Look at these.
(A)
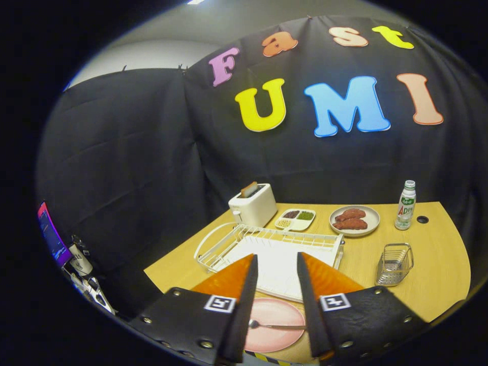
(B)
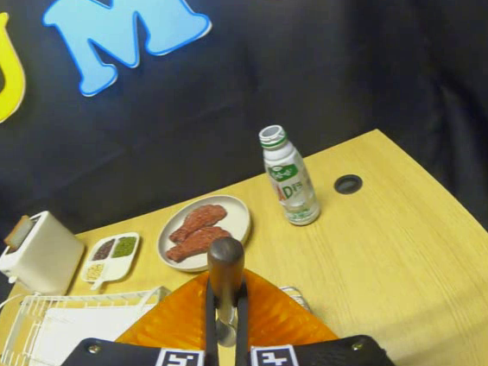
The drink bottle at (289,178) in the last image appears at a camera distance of 41 centimetres.
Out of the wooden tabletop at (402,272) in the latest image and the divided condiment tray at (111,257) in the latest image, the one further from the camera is the divided condiment tray.
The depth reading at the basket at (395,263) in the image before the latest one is 25 centimetres.
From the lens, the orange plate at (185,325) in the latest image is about 9 centimetres away.
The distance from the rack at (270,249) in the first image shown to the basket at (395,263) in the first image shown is 42 centimetres.
